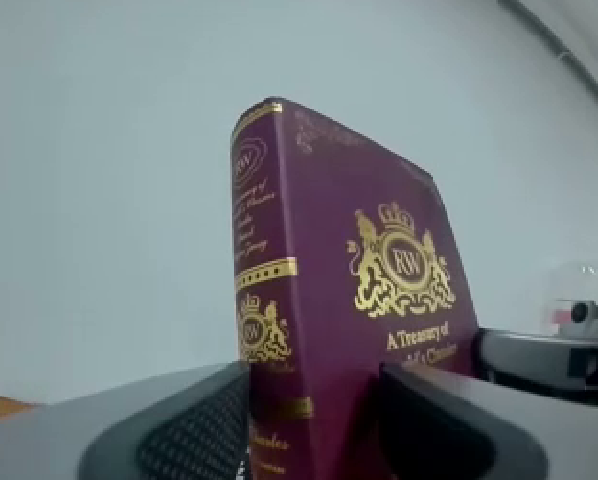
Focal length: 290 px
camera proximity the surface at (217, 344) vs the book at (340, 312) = The book at (340, 312)
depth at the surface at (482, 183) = 91 centimetres
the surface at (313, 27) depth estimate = 76 centimetres
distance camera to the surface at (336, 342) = 10 centimetres
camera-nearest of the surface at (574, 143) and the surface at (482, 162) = The surface at (482, 162)
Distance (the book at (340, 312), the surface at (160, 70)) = 80 centimetres
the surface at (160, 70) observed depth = 64 centimetres
